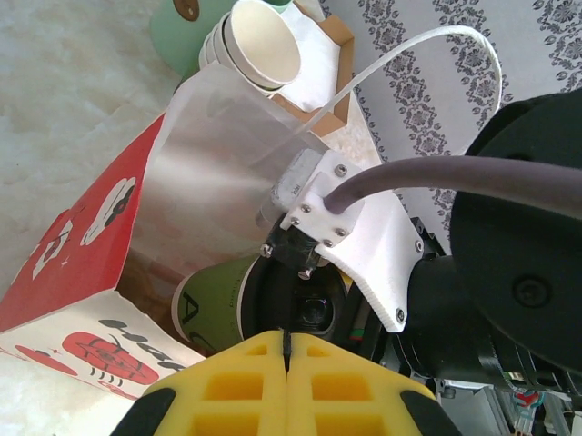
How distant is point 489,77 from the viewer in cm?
63.9

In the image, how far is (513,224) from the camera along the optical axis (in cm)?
7.3

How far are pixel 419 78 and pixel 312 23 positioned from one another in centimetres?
24.6

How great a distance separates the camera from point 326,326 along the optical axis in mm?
220

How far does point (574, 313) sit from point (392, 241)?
95 mm

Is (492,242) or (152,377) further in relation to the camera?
(152,377)

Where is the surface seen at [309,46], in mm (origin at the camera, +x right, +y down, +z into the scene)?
(43, -303, 619)

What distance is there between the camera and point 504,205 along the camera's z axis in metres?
0.075

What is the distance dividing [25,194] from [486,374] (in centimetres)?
37.2

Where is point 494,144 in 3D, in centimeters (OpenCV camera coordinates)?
(4.9, -1.8, 8.3)

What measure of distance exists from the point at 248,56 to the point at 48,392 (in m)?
0.359

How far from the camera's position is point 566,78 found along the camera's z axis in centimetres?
57.1

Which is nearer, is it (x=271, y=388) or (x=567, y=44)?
(x=271, y=388)

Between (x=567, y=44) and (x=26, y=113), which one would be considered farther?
(x=567, y=44)

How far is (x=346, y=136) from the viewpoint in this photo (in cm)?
67.8

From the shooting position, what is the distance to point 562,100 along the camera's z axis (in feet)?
0.244

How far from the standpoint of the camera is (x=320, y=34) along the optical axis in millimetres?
648

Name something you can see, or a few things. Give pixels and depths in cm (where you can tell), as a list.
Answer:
- bag (64, 272)
- cup (214, 304): 23.0 cm
